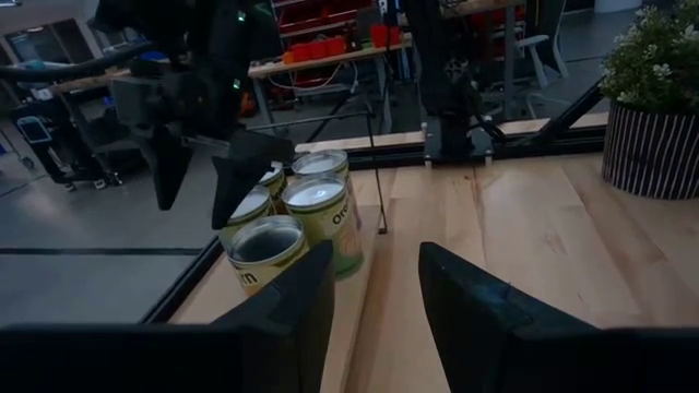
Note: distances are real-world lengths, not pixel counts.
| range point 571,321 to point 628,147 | 531 millimetres |
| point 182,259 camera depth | 2166 millimetres |
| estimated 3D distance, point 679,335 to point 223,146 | 327 millimetres |
